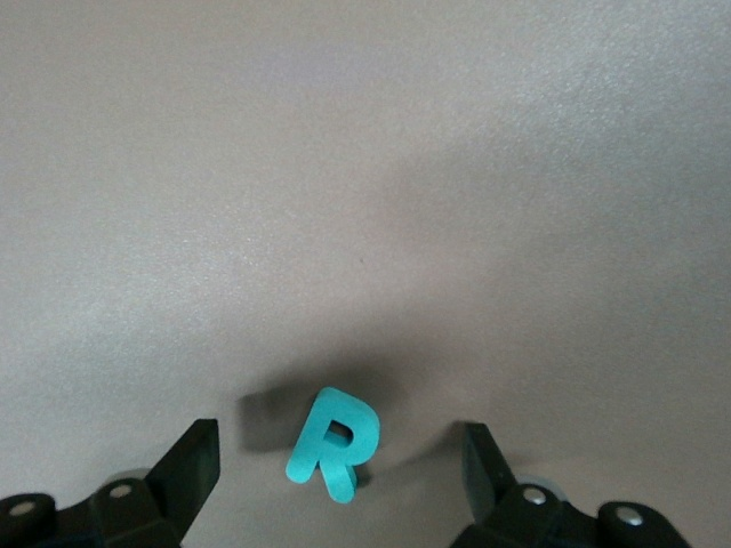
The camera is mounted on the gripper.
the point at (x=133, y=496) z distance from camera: 0.108 meters.
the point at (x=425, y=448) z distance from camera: 0.151 meters.
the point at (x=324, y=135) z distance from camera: 0.143 meters.
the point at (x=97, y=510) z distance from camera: 0.103 meters.
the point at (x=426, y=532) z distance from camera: 0.155 meters.
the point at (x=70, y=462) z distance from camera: 0.167 meters.
